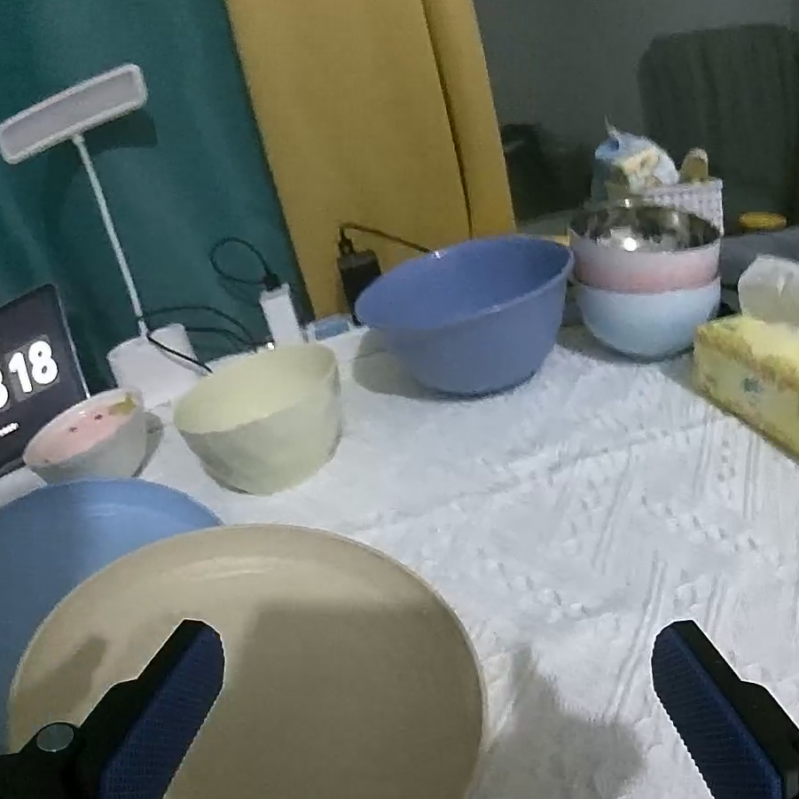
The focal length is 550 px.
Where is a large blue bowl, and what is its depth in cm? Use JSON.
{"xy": [479, 289], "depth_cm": 45.2}
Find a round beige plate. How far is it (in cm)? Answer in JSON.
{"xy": [332, 762], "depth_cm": 18.6}
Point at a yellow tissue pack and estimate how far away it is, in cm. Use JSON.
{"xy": [764, 373], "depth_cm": 27.3}
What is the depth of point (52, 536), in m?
0.273
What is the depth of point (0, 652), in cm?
21.1
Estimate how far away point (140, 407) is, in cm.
39.9
